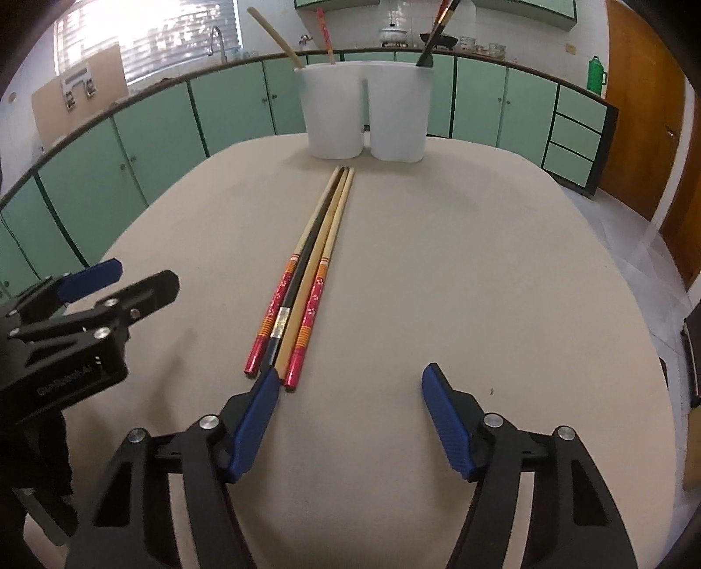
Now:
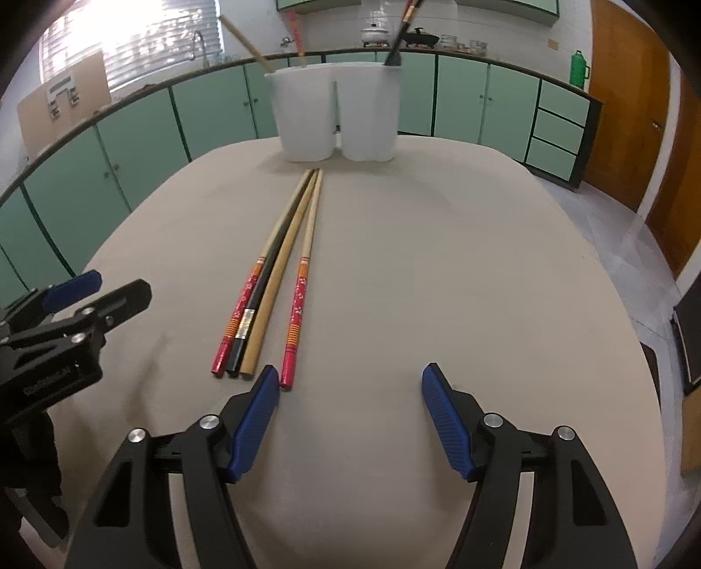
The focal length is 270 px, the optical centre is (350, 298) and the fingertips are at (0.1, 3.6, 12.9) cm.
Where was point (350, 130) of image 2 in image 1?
[379, 129]
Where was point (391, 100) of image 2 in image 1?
[422, 101]
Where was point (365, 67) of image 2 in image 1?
[396, 66]
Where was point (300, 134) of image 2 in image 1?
[329, 131]
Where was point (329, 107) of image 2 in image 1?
[358, 105]
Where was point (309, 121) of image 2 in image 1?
[339, 118]
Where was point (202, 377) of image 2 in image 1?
[231, 376]
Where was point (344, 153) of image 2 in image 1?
[372, 153]
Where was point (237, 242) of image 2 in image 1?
[267, 238]
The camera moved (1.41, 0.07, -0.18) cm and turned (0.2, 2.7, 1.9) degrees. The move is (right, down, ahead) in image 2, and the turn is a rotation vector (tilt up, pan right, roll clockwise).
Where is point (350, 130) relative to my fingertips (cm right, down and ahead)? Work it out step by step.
In image 1: (379, 129)
Lens distortion: too large to triangulate
Estimated depth ≈ 25.8 cm
Right of the camera ≈ -0.1 cm
Down from the camera ≈ -18.7 cm
From the fingertips = (right, down, depth) - fingertips = (-0.1, -18.7, 25.8) - (0.1, 3.6, 12.9) = (-0.2, -22.3, 12.9) cm
If I closed now, would that point be between the fingertips? no
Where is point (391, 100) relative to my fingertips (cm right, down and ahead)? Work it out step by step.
In image 1: (422, 101)
Lens distortion: too large to triangulate
Estimated depth ≈ 22.1 cm
Right of the camera ≈ 4.2 cm
Down from the camera ≈ -20.4 cm
From the fingertips = (right, down, depth) - fingertips = (4.2, -20.4, 22.1) - (0.1, 3.6, 12.9) = (4.1, -24.0, 9.2) cm
If I closed now, would that point be between the fingertips? no
